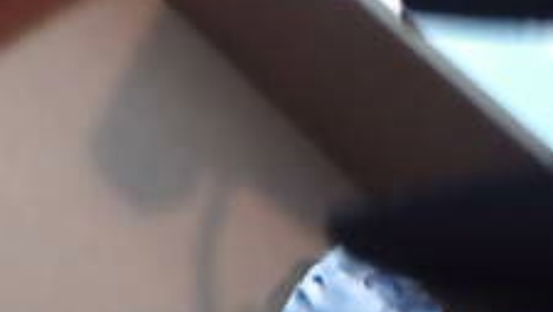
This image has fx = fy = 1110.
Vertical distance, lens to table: 26.4 centimetres
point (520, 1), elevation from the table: 11.2 centimetres
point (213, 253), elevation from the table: 0.0 centimetres
